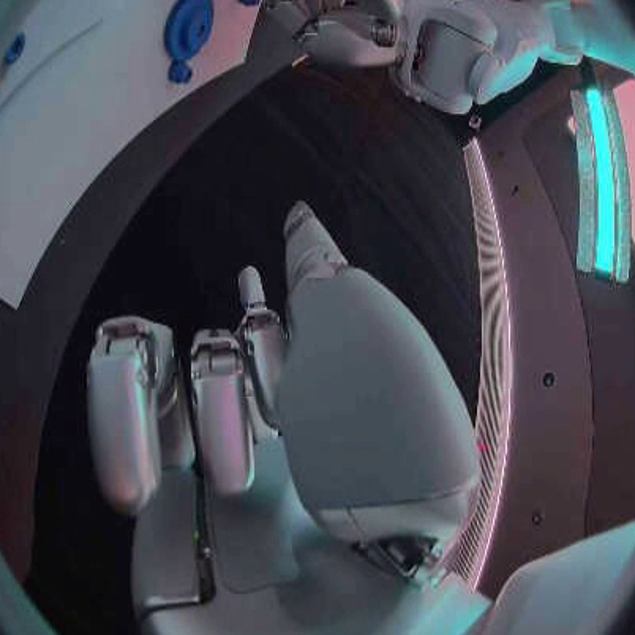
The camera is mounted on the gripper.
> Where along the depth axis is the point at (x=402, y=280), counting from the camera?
I'd say 87.5 centimetres.
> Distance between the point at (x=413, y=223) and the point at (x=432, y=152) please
Just about 92.7 centimetres.
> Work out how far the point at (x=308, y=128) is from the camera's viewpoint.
79.7 centimetres from the camera.
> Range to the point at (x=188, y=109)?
Roughly 20.5 centimetres.
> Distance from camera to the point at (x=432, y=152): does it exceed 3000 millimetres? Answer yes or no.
No.
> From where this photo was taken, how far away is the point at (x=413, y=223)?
Depth: 100.8 centimetres.
